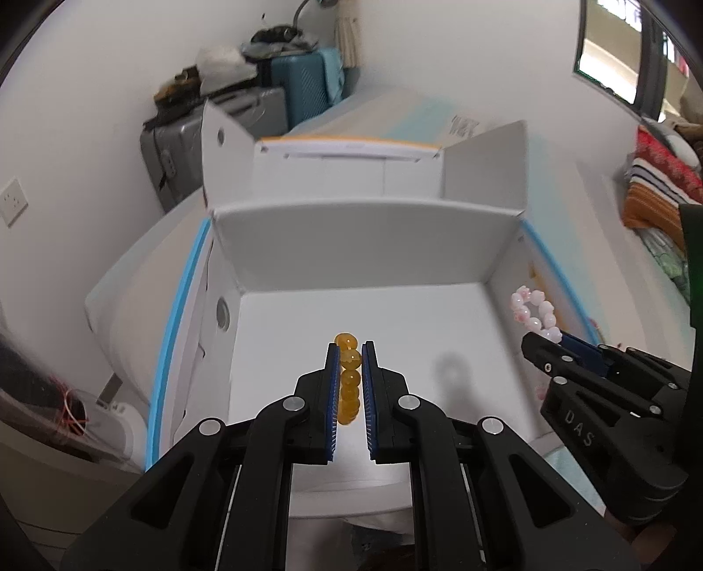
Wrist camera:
nearer of the point at (427, 365) and the point at (201, 313): point at (201, 313)
depth to the point at (295, 179) (mm): 430
closer to camera (the point at (520, 91) vs the point at (389, 253)): point at (389, 253)
estimated depth of the point at (330, 301) (mm): 315
